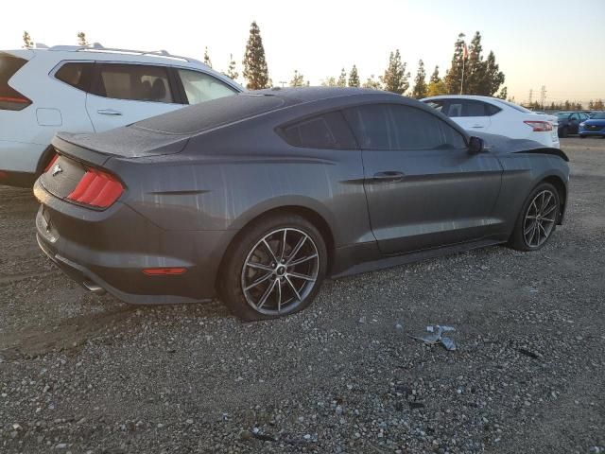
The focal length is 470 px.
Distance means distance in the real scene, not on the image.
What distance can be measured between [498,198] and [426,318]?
1669 millimetres

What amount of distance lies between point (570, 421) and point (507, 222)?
2.56 meters

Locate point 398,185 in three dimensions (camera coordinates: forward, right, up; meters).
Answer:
(3.56, 0.72, 0.31)

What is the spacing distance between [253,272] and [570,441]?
1.93m

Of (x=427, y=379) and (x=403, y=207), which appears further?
(x=403, y=207)

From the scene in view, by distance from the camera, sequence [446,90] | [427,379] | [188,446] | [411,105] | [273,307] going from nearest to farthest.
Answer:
[188,446]
[427,379]
[273,307]
[411,105]
[446,90]

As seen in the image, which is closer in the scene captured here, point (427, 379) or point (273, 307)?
point (427, 379)

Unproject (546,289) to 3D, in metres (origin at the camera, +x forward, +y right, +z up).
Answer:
(3.88, 2.00, -0.51)

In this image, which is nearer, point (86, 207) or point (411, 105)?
point (86, 207)

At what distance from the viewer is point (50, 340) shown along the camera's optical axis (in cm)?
284

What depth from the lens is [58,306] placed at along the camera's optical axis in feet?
10.7

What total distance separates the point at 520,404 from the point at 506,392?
0.32ft

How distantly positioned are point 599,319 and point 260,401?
100 inches

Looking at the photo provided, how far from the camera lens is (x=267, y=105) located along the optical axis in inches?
131

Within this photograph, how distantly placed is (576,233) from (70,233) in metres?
5.43

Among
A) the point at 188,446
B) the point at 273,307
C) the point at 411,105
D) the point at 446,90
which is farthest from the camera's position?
the point at 446,90

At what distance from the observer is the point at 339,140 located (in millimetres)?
3371

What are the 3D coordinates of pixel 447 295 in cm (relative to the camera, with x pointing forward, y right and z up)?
(371, 113, -54)

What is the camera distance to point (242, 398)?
237 centimetres

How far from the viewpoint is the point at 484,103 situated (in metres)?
9.41

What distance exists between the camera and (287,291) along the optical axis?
3.28m

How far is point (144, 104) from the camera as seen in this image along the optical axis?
18.5ft

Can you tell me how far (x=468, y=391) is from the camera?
247 cm
